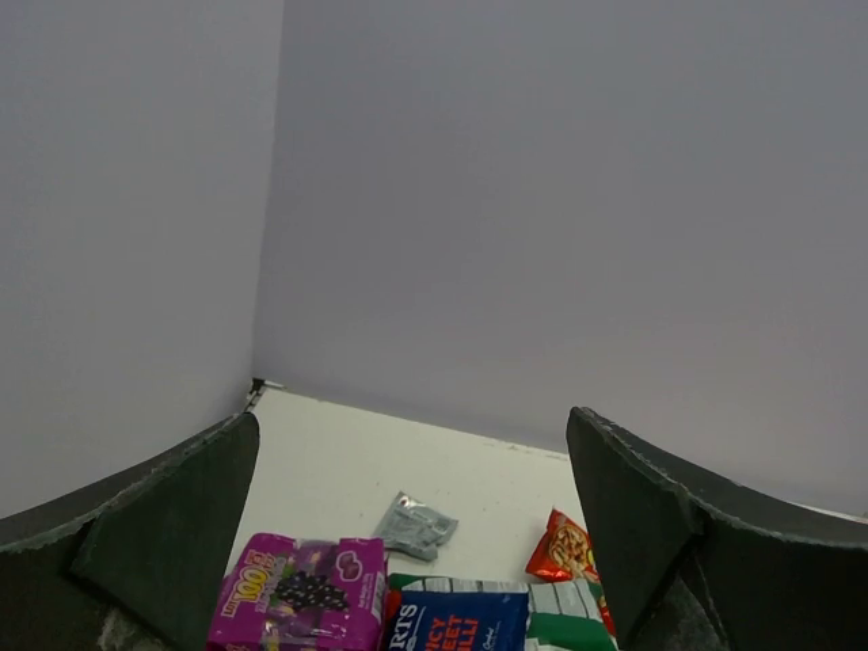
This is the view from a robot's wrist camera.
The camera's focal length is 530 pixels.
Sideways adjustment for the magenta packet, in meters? From here, 0.13 m to the left.
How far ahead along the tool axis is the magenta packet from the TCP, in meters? Roughly 0.07 m ahead of the tips.
